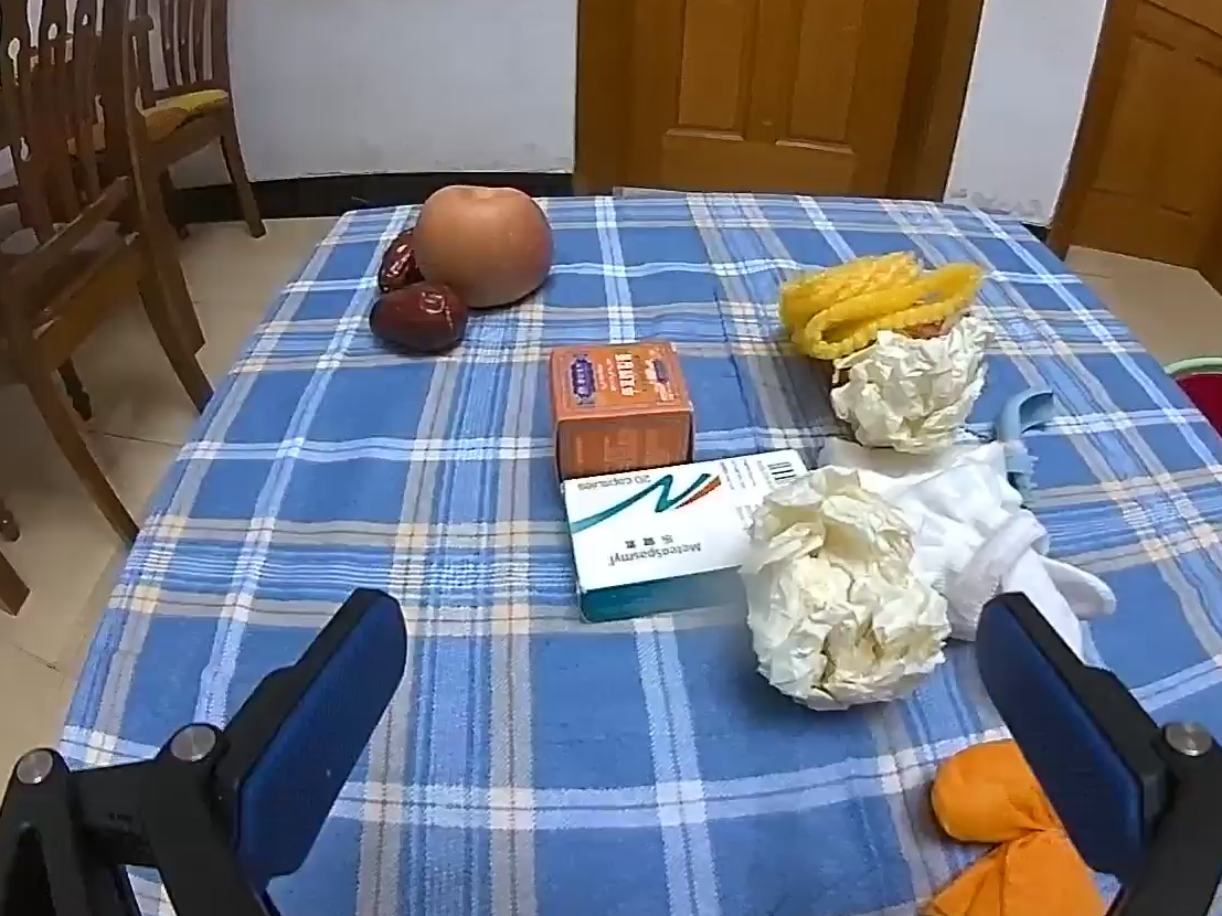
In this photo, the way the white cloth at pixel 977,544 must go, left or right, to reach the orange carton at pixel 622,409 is left.
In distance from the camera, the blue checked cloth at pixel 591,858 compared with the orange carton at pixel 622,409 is closer.
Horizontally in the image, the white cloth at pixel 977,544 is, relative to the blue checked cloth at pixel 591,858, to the right.
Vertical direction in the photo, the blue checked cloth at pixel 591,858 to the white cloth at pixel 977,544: up.
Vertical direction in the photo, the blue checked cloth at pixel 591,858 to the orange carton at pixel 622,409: up.
